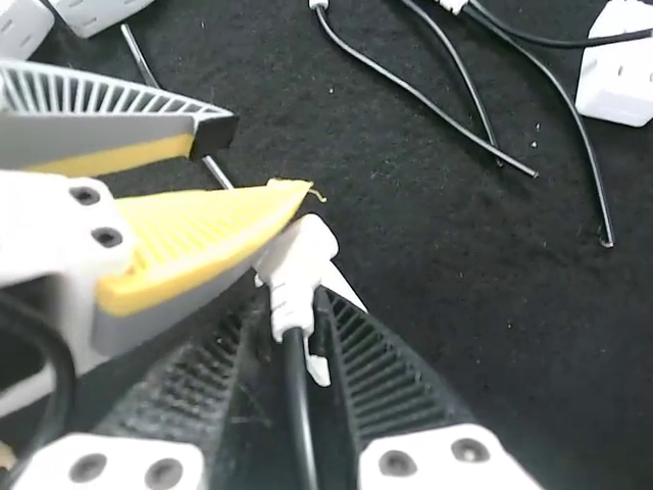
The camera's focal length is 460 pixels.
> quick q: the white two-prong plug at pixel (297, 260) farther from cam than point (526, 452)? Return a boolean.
False
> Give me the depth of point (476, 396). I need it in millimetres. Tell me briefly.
From the viewpoint of this photo, point (476, 396) is 176 millimetres away.
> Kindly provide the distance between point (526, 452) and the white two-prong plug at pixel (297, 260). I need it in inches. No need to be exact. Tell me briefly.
The 3D distance between point (526, 452) and the white two-prong plug at pixel (297, 260) comes to 5 inches.
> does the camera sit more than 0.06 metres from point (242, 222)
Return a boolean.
True
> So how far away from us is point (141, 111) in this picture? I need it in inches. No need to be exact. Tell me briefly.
The camera is separated from point (141, 111) by 5 inches.
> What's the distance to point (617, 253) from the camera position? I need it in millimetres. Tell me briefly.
The distance from the camera to point (617, 253) is 187 millimetres.
